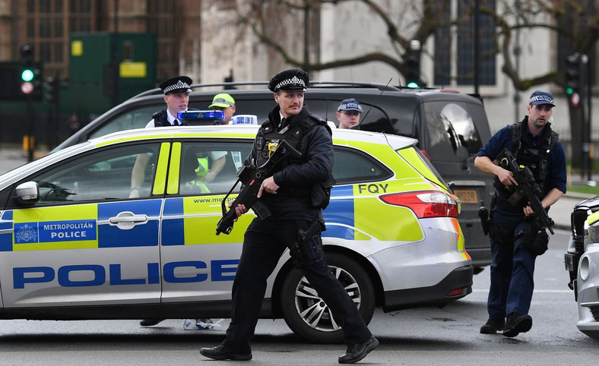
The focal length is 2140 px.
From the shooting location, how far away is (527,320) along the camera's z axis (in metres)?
15.5

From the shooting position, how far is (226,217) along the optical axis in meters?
13.2

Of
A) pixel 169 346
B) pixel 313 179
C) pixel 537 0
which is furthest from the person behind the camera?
pixel 537 0

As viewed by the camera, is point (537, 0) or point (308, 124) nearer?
point (308, 124)

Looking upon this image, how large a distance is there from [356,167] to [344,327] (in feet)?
7.30

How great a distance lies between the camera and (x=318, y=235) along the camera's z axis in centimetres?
1321

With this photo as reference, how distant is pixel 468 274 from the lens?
50.2 feet

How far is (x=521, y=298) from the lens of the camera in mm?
15656

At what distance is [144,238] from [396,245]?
1756mm

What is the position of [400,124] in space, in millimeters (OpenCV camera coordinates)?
(925, -537, 19516)

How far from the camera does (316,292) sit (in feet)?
48.4

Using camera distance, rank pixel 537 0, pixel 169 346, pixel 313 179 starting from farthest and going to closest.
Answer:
pixel 537 0
pixel 169 346
pixel 313 179

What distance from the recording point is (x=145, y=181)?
15.1 meters

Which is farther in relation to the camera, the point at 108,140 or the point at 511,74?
the point at 511,74

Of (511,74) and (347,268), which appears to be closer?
(347,268)

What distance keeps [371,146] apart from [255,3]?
53.4 m

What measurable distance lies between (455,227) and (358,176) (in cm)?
79

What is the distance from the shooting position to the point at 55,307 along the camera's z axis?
1474cm

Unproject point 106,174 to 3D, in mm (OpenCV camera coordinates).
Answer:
(-1363, -62, 15148)

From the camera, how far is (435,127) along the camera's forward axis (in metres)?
19.7

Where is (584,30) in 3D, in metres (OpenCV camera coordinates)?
(9.86, -5.26, 73.94)

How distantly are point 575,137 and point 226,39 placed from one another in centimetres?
1716

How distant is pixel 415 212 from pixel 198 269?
158 cm
